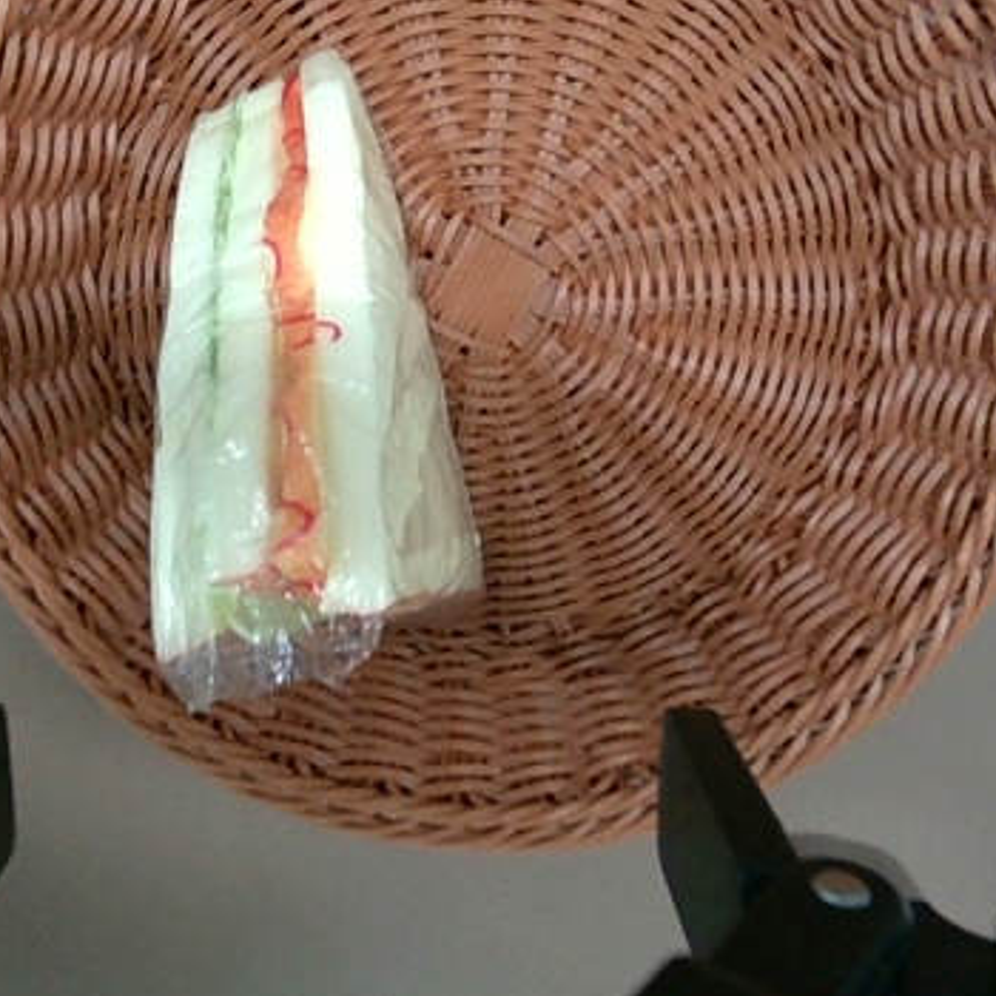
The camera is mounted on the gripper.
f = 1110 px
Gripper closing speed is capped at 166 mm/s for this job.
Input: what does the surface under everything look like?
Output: It's a plain grey surface.
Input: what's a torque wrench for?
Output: It tightens a bolt or nut to a specific torque.
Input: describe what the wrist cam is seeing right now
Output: A sandwich in clear plastic wrap is lying toward the left side of a round brown woven basket. The basket sits on a plain grey surface. Dark gripper parts show at the lower right and at the left edge.
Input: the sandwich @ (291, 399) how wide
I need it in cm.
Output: 6.3 cm.
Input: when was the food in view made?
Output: Can't tell from a photo.
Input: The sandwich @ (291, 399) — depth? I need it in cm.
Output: 22.5 cm.
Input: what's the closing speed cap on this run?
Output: It's capped at 166 mm/s.
